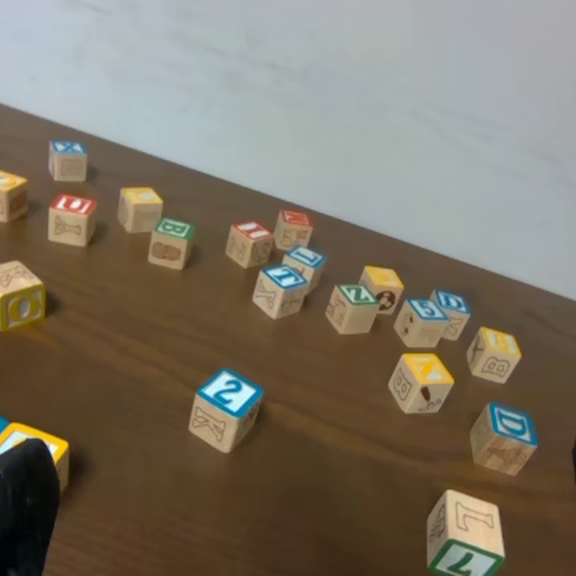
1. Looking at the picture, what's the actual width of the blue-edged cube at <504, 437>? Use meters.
Approximately 0.042 m.
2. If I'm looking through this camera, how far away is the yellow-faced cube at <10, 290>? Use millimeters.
Approximately 317 mm.
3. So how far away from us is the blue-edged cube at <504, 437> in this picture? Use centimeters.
Approximately 32.9 cm.
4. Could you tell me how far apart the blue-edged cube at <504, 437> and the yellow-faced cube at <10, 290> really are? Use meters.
Approximately 0.322 m.
